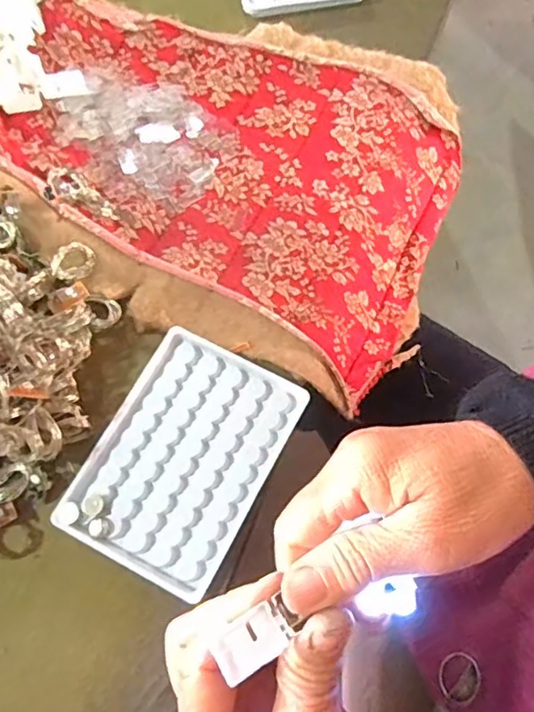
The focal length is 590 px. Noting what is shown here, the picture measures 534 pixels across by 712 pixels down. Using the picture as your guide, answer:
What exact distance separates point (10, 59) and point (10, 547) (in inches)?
12.28

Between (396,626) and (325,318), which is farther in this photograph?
(396,626)

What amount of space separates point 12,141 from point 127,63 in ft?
0.320

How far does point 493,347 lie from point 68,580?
94.8cm

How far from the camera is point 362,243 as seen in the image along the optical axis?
0.376m

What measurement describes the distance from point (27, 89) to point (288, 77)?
174mm

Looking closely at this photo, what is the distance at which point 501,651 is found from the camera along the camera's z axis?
34.2 cm

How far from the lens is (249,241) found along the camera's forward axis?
0.378 meters

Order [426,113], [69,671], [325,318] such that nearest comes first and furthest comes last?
[69,671], [325,318], [426,113]

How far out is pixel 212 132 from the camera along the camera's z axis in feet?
1.341

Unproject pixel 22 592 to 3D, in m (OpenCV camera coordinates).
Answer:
(-0.128, 0.126, 0.321)

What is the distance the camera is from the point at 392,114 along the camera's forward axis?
0.401 meters

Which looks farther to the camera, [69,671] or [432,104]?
[432,104]

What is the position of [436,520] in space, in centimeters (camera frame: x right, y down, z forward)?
(6.4, 6.2, 21.7)

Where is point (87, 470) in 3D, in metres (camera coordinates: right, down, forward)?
(-0.098, 0.064, 0.336)

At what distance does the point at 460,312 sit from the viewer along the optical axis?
1.125 m

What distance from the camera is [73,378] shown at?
35.9 centimetres

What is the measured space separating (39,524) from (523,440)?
0.258 meters

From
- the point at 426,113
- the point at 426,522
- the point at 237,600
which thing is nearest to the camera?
the point at 426,522

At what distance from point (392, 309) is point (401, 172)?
0.094 metres

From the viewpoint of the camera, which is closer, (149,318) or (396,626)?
(149,318)

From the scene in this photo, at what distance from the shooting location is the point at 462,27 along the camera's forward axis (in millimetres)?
1266

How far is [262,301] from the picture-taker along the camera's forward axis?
360mm
